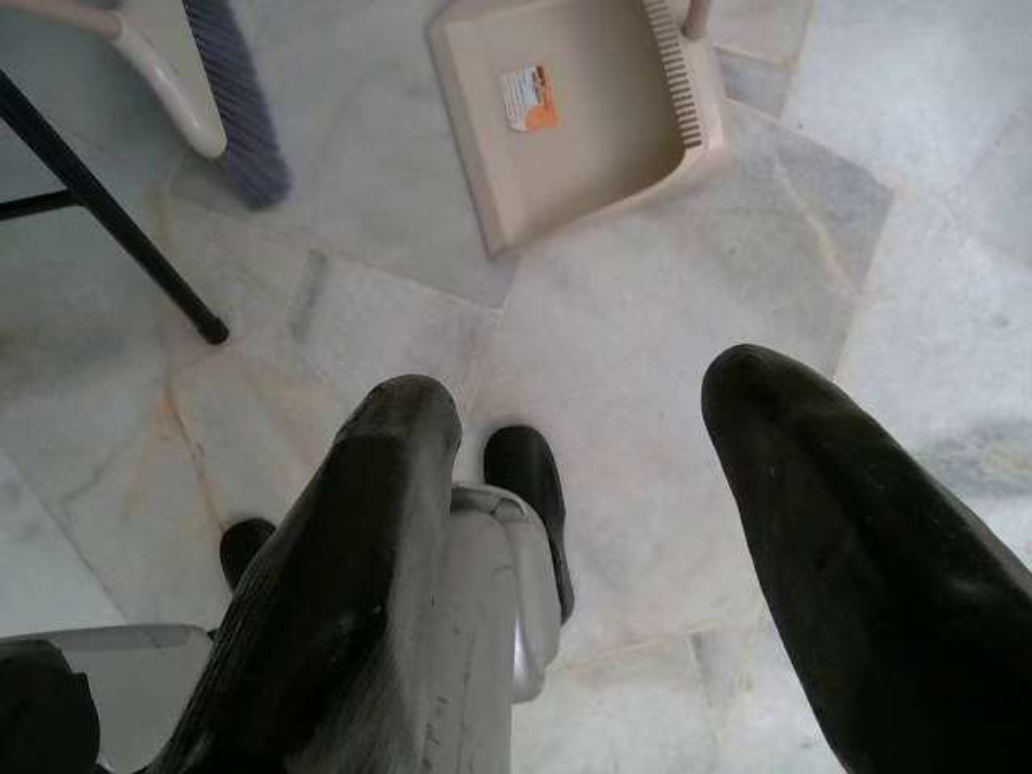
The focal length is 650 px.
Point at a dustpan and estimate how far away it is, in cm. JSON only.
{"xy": [573, 120], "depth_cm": 62.0}
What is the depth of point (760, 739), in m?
0.62
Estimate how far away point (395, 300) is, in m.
0.64
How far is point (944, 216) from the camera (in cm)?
61.7
